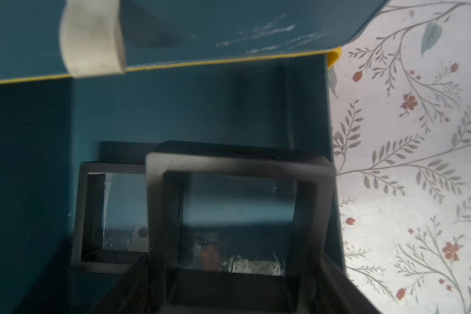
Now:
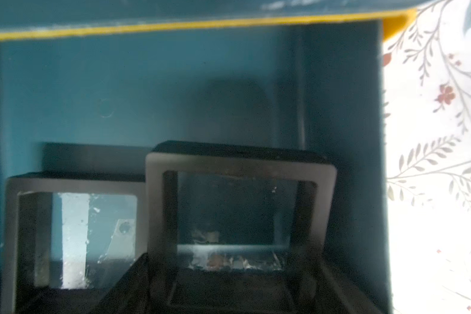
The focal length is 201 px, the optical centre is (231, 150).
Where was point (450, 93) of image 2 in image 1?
[413, 101]
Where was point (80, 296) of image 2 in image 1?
[123, 254]
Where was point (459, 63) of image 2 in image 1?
[419, 77]
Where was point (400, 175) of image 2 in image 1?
[373, 167]
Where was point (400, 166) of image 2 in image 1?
[373, 160]
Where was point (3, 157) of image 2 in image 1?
[73, 151]
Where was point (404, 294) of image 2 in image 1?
[382, 267]
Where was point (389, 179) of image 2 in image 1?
[365, 170]
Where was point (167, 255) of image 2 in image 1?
on the gripper
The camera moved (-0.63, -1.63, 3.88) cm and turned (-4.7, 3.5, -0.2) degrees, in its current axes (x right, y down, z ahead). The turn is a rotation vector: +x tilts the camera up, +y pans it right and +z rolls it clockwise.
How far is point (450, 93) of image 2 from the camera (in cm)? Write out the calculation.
Match in image 1: (413, 101)
Lens distortion: small
Without the rotation = (413, 101) rotated by (4.7, -3.5, 0.2) degrees = (396, 87)
Shift in x = 396 - 450 = -54 px
Pixels from centre = 396 - 231 = 165 px
Depth = (focal length * move right - pixels from centre * move ahead) / shift = (201 * (-0.63) - 165 * 3.88) / (-54) = (-126.63 - 640.2) / (-54) = -766.83 / (-54) = 14.2 cm
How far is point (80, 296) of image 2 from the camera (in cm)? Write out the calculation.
Match in image 1: (123, 254)
Lens distortion: small, but non-square pixels can throw off triangulation
Depth: about 11.5 cm
